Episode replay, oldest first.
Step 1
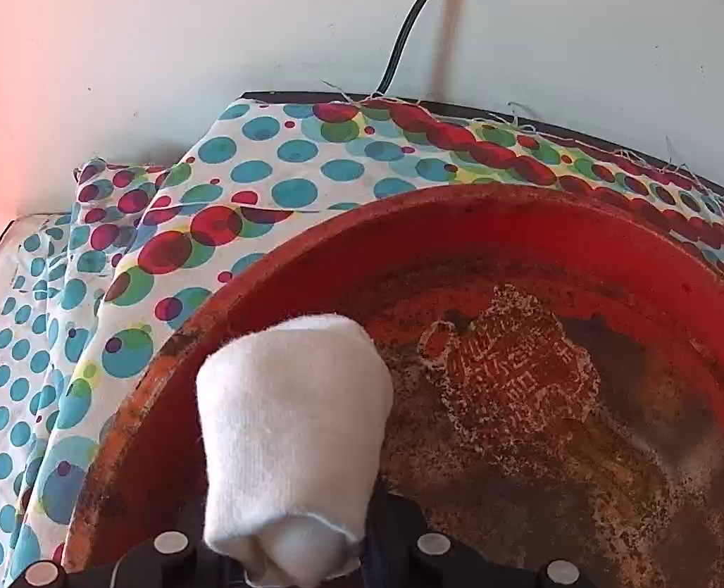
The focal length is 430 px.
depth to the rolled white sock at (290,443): 8 cm.
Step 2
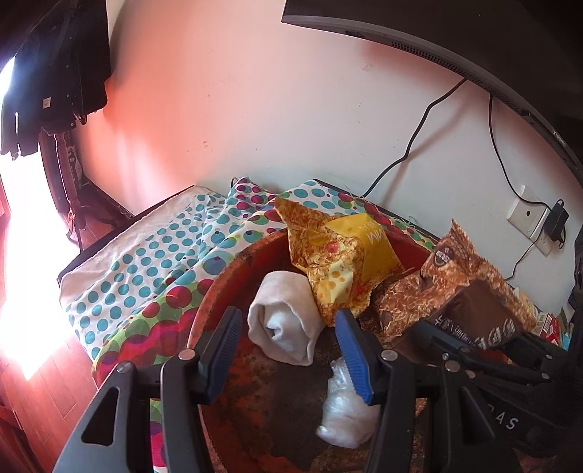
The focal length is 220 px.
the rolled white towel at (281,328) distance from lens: 14 cm.
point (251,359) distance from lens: 16 cm.
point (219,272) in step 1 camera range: 19 cm.
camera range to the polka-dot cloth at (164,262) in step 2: 39 cm.
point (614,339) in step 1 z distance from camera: 18 cm.
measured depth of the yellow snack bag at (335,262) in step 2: 17 cm.
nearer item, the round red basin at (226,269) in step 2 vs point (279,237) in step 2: The round red basin at (226,269) in step 2.
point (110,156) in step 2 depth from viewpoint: 85 cm.
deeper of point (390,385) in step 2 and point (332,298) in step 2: Point (332,298) in step 2.
